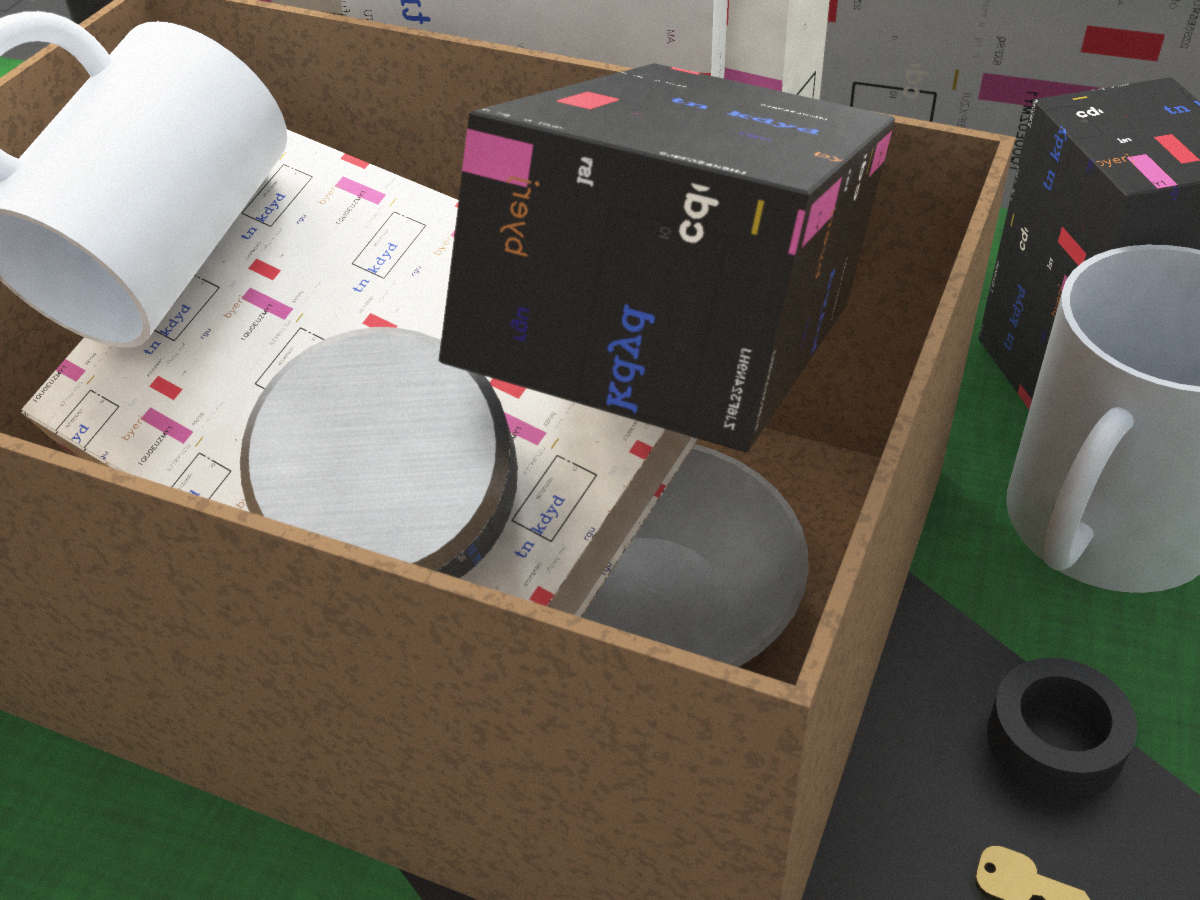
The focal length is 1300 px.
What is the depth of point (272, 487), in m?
0.402
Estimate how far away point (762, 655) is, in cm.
51.1
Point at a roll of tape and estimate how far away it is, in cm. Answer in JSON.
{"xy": [1045, 759], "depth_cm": 45.7}
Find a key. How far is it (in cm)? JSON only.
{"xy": [1018, 878], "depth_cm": 44.2}
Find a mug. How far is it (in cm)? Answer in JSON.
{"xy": [1122, 415], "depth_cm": 47.0}
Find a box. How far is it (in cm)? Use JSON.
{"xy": [659, 244], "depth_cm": 33.3}
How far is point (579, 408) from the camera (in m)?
0.449
